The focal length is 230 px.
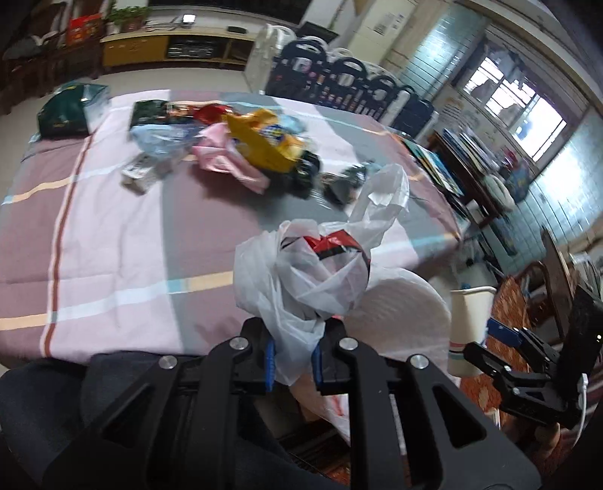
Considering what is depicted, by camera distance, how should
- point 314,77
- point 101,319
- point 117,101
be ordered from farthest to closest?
point 314,77
point 117,101
point 101,319

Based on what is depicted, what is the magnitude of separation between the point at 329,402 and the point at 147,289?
22.3 cm

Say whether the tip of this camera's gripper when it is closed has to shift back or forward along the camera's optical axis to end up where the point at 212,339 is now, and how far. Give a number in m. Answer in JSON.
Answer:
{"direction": "forward", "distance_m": 0.076}

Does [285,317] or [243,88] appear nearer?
[285,317]

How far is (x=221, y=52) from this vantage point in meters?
1.575

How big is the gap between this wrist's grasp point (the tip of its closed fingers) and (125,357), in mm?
154

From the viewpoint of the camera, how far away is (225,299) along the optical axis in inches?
9.13

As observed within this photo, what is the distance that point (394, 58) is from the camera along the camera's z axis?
6.471ft

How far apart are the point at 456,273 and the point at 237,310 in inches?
64.21

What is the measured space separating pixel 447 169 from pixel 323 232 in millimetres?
1218

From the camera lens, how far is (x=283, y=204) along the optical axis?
33.8 cm

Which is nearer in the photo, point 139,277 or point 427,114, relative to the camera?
point 139,277

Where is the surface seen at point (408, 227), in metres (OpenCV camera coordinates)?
(0.239, -0.029, 0.433)

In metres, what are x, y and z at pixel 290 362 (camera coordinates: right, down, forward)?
(-0.001, 0.053, 0.092)

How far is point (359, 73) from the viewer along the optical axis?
4.444ft

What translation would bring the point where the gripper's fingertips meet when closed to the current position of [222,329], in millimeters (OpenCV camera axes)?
(-70, 54, 85)

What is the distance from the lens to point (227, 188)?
31.7 cm

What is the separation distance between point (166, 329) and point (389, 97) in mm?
2176

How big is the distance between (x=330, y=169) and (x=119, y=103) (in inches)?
19.58

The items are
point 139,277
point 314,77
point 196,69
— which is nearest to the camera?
point 139,277

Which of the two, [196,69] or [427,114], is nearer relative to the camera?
[196,69]

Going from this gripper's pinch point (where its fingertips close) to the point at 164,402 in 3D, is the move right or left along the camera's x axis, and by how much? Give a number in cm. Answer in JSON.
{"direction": "left", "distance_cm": 3.7}

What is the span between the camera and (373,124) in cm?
71.5

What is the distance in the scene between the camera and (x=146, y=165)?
0.258 m

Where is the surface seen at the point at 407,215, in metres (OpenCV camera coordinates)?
(0.251, -0.058, 0.457)

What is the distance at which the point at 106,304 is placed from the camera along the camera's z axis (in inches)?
6.80

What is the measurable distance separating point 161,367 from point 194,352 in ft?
0.496
